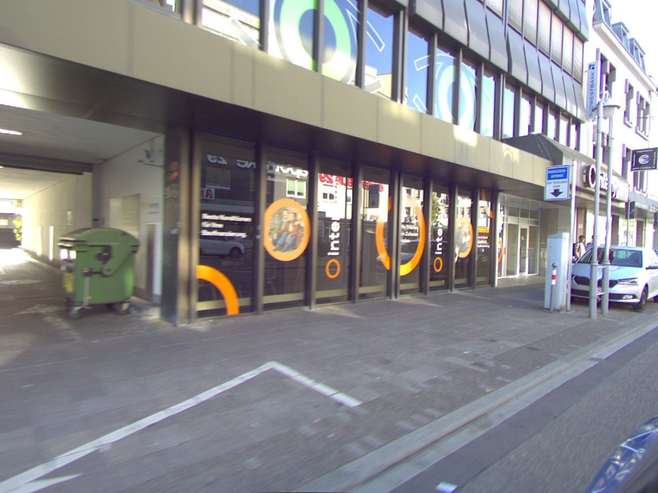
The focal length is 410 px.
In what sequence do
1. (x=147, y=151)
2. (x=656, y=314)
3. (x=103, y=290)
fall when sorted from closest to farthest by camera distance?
(x=103, y=290) < (x=147, y=151) < (x=656, y=314)

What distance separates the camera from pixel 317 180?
7900mm

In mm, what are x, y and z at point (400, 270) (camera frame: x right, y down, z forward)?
(1696, 550, 9818)

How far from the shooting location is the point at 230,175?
974 centimetres

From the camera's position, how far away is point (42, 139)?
7387 millimetres

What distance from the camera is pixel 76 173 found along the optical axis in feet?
37.6

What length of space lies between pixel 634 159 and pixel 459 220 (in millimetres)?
18876

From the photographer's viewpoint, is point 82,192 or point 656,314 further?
point 82,192

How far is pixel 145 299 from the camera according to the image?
6.90m

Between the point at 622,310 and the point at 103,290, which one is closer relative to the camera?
the point at 103,290

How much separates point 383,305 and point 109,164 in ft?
22.4

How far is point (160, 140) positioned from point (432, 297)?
22.7ft

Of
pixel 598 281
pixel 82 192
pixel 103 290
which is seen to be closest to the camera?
pixel 103 290

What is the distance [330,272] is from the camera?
30.9ft

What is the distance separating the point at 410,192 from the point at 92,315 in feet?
23.9

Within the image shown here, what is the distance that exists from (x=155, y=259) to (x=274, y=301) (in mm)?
2622

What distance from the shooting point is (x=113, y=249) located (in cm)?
646

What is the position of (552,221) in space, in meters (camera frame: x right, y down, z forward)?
(10.16, -1.11, 19.18)

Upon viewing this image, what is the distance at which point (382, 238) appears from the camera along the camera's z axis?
9.47m

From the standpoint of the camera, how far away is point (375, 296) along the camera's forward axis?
367 inches

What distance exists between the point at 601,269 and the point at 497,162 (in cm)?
301

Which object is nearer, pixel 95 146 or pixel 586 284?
pixel 95 146

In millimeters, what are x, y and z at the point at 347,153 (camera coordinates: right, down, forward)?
(359, -1754, 8015)
